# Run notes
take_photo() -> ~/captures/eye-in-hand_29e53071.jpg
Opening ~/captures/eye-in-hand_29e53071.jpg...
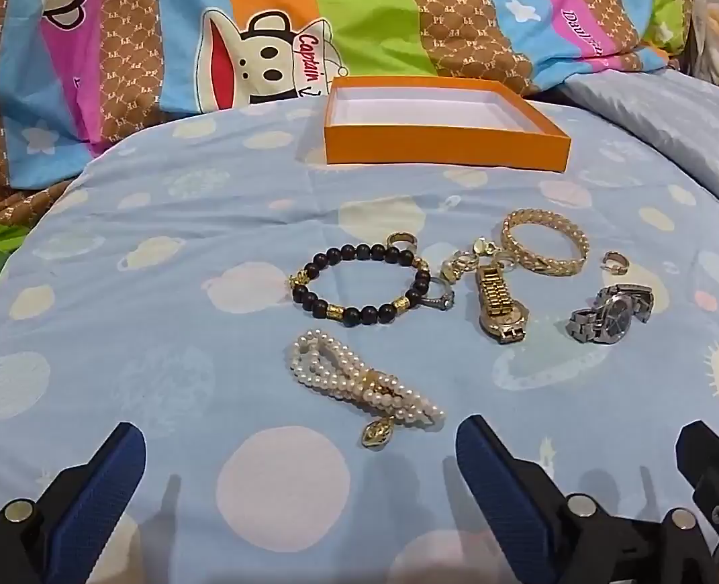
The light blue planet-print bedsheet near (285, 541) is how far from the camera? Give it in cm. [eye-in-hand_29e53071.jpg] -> From where the picture was taken, the light blue planet-print bedsheet near (285, 541) is about 11.6 cm away.
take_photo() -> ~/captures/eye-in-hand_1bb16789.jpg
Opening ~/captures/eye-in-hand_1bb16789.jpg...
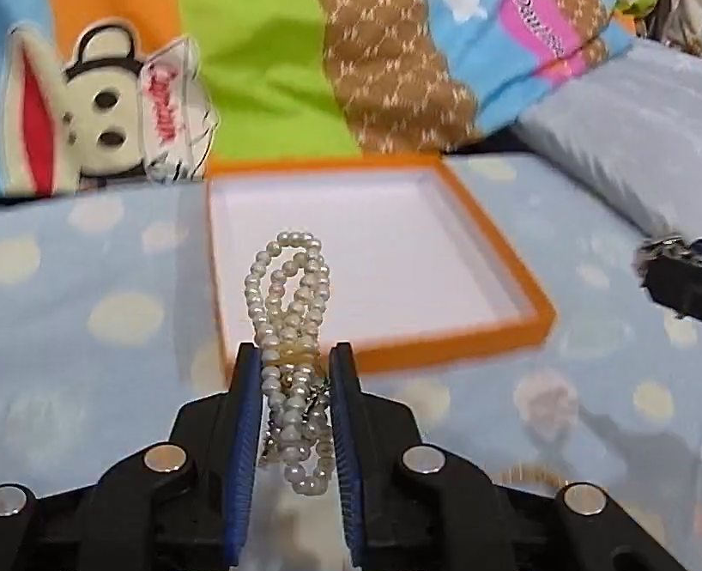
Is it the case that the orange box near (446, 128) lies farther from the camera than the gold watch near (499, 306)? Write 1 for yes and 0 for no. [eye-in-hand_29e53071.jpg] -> 1
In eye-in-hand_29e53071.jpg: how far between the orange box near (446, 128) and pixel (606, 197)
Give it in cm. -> The segment joining the orange box near (446, 128) and pixel (606, 197) has a length of 14.2 cm.
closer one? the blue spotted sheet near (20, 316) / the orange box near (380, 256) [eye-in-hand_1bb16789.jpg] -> Between the blue spotted sheet near (20, 316) and the orange box near (380, 256), the one closer to the camera is the blue spotted sheet.
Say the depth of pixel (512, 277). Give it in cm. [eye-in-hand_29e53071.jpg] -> The depth of pixel (512, 277) is 21.3 cm.
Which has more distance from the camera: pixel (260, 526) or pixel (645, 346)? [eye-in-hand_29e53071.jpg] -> Of pixel (645, 346) and pixel (260, 526), the more remote from the camera is pixel (645, 346).
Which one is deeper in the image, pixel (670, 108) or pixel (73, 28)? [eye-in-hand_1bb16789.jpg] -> Between pixel (73, 28) and pixel (670, 108), the more distant from the lens is pixel (670, 108).
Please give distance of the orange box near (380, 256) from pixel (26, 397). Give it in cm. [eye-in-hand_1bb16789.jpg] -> The orange box near (380, 256) and pixel (26, 397) are 26.3 cm apart.
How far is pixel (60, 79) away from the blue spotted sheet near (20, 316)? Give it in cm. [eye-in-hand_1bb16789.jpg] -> Taking depth into account, pixel (60, 79) and the blue spotted sheet near (20, 316) are 22.3 cm apart.
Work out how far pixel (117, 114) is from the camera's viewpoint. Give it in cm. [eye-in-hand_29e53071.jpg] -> The camera is separated from pixel (117, 114) by 49.4 cm.
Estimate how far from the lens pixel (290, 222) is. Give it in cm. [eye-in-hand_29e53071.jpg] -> The distance from the camera to pixel (290, 222) is 25.8 cm.
